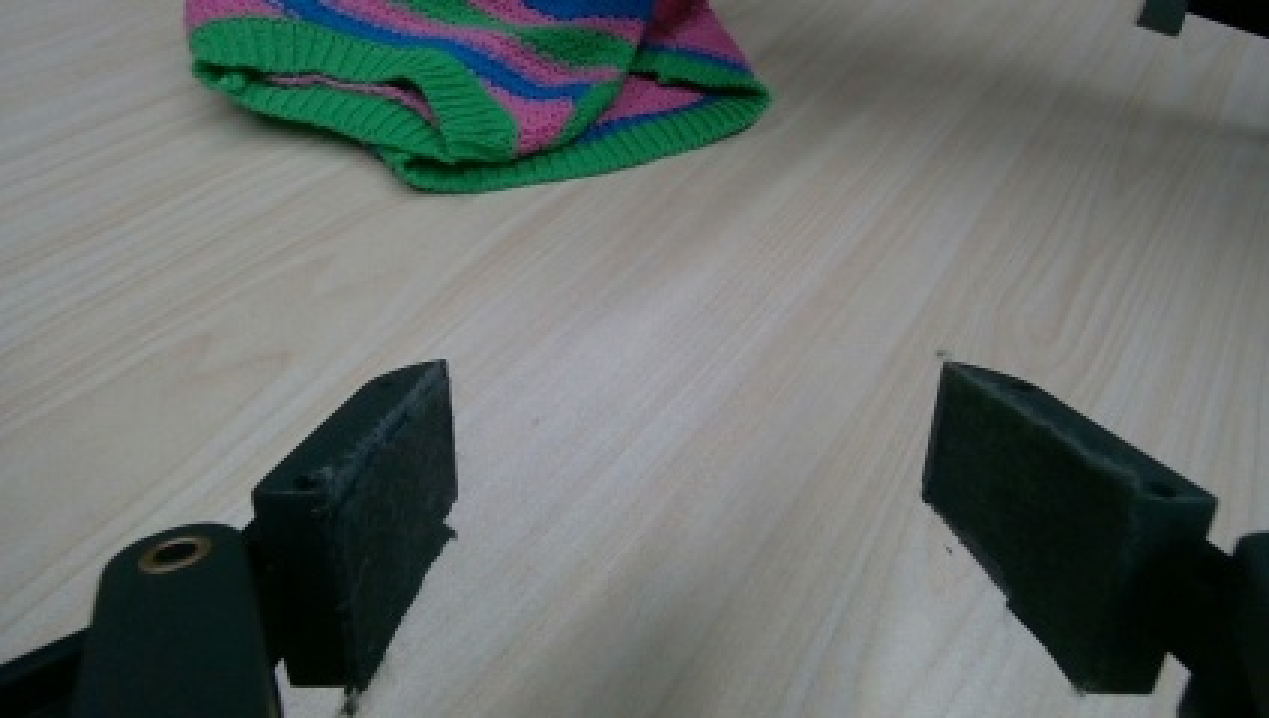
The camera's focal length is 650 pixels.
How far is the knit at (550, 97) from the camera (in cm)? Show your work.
Real size ~ 19.5 cm
Edges: (231, 97), (767, 97)
Size in pixels = 767 - 231 = 536 px
Distance from the camera = focal length * real size / size in pixels = 650 * 19.5 / 536 = 23.6 cm
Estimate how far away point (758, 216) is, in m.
0.223
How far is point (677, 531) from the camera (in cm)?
15.4
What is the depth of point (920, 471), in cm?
16.8
